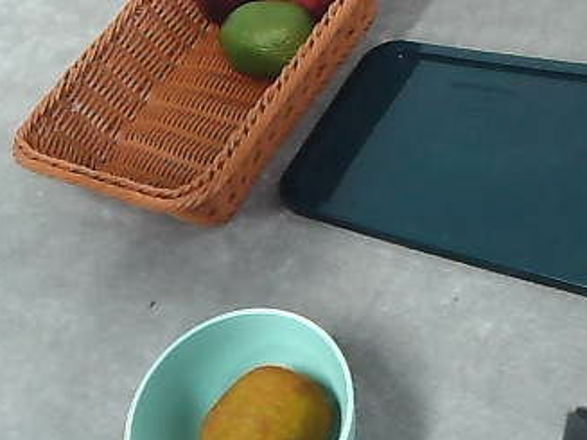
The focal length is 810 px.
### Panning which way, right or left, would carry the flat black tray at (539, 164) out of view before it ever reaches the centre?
left

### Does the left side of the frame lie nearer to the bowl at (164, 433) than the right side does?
yes

